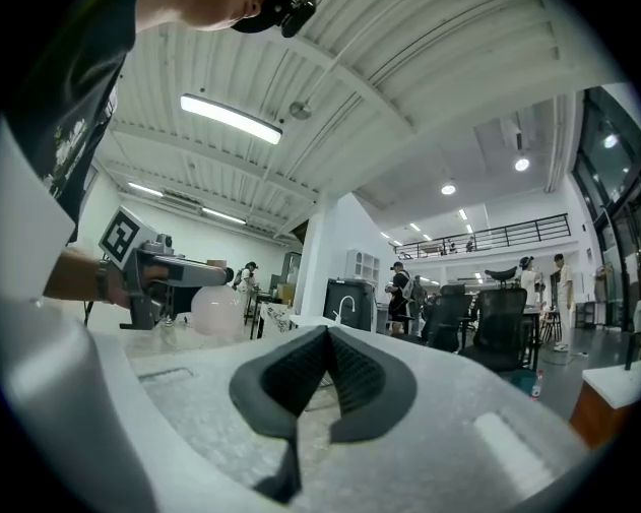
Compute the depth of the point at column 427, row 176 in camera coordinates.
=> 451.9 cm
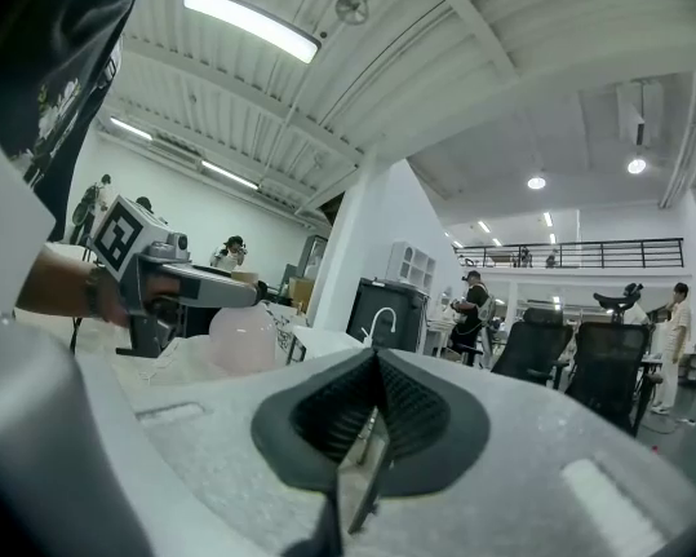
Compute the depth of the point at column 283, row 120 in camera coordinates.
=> 172.8 cm
